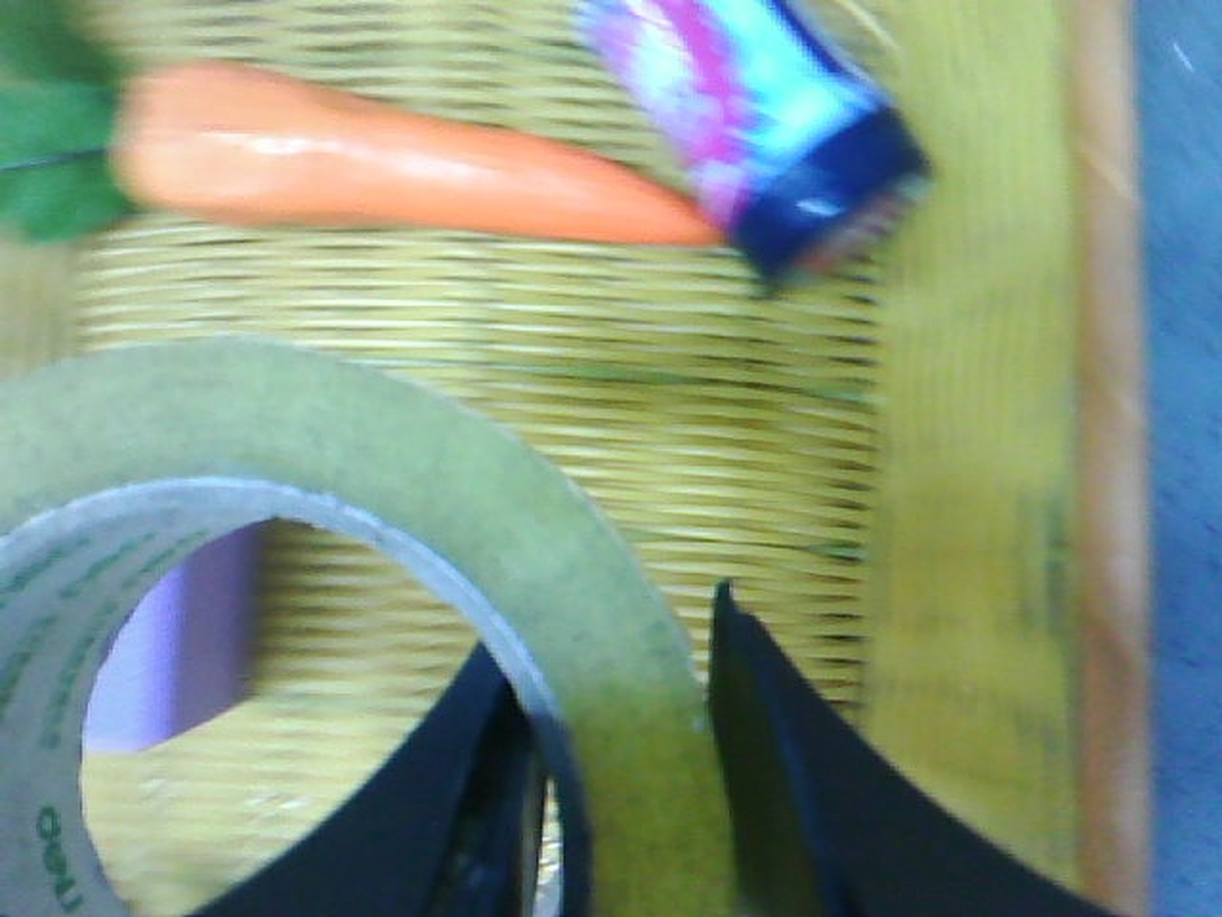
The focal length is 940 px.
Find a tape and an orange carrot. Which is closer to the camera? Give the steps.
Tape: pixel (142, 453), depth ≈ 9.9 cm
Orange carrot: pixel (243, 144), depth ≈ 23.1 cm
Compare the depths: 9.9 < 23.1
Answer: tape
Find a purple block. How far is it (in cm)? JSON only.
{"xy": [176, 669], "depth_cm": 20.1}
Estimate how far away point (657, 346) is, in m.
0.262
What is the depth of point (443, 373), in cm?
26.2
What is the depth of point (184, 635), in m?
0.203
